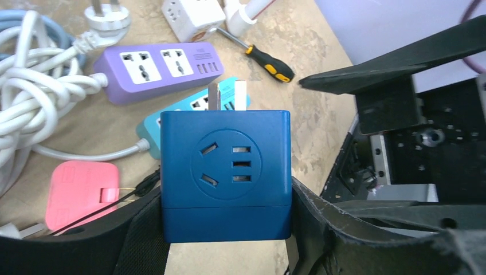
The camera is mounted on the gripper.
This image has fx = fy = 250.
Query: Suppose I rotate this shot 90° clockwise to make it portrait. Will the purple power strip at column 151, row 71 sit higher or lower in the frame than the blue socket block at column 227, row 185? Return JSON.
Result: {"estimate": "higher"}
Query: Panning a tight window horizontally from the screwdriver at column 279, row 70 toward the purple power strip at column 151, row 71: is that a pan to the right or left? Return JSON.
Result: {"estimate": "left"}
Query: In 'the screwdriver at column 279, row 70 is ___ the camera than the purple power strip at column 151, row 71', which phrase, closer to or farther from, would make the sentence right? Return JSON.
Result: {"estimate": "farther from"}
